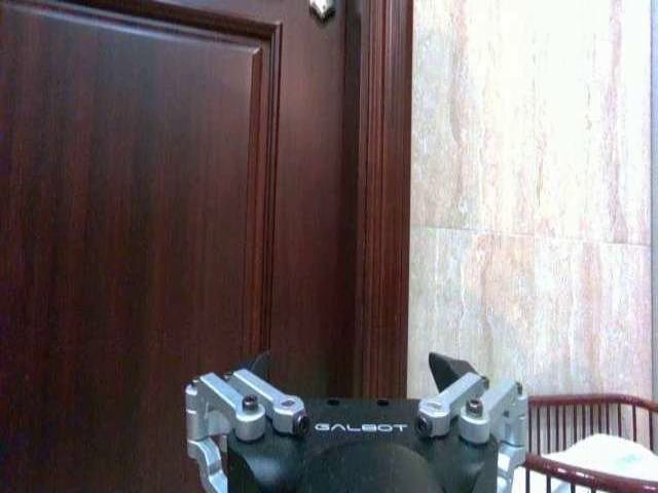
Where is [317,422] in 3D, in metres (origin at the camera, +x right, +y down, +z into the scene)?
(-0.007, 0.051, 0.136)

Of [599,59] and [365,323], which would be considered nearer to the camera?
[365,323]

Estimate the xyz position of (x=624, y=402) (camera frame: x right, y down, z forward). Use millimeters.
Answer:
(478, 183, 556)

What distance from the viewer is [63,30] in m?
0.482

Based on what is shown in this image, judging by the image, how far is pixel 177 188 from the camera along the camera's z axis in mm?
510

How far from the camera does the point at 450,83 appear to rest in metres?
0.522

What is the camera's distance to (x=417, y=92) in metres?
0.510

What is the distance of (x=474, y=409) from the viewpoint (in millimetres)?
128

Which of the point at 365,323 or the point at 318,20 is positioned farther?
the point at 318,20

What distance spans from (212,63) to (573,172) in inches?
23.77

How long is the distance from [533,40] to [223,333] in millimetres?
614

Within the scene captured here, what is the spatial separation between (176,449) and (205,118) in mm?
377

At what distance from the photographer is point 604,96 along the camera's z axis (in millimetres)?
577

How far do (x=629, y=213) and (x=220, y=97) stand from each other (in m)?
0.701

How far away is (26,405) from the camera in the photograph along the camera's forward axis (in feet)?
1.507

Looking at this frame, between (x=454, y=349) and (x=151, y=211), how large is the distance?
479 mm

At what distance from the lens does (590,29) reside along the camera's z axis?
0.577 metres

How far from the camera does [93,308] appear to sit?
1.573 ft

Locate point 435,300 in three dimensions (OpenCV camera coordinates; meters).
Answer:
(0.152, 0.052, 0.503)

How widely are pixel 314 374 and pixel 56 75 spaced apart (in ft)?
1.636
